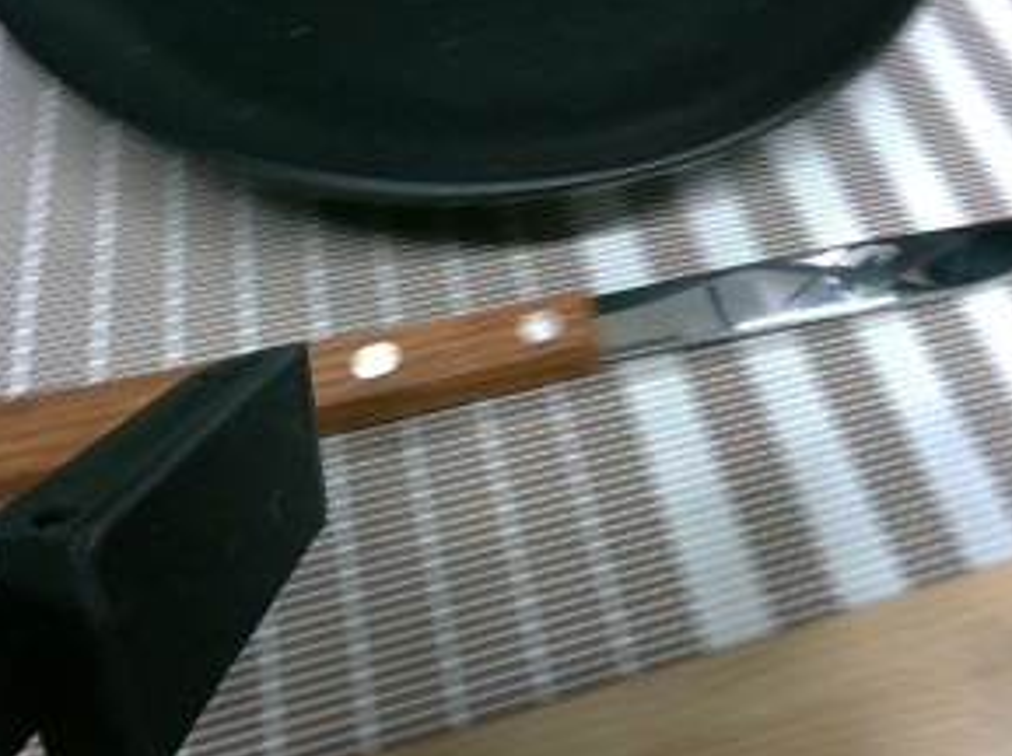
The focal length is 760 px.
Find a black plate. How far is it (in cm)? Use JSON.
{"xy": [449, 36], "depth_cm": 16.8}
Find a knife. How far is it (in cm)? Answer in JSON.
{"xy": [520, 341], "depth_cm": 12.7}
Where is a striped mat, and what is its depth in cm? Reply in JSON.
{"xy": [607, 509], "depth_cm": 12.5}
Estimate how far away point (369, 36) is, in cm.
16.6
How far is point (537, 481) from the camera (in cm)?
12.7
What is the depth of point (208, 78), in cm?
14.8
